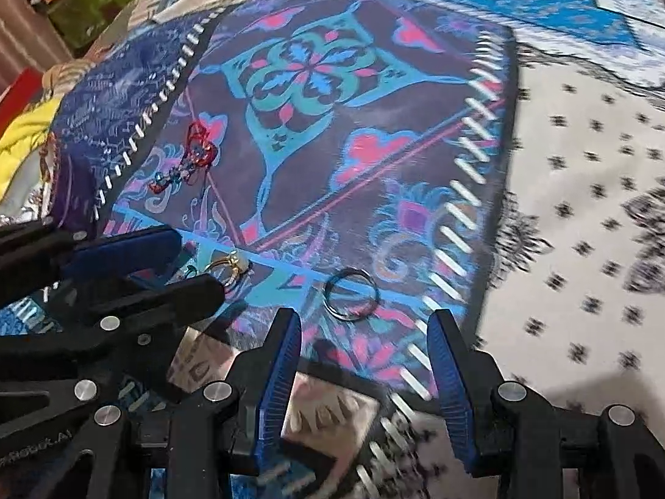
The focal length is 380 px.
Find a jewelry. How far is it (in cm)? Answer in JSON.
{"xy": [342, 274], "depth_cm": 15.4}
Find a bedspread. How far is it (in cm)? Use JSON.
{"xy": [450, 89], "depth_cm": 16.3}
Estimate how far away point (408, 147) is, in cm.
16.0
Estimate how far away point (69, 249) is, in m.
0.126
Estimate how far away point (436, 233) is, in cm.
15.2
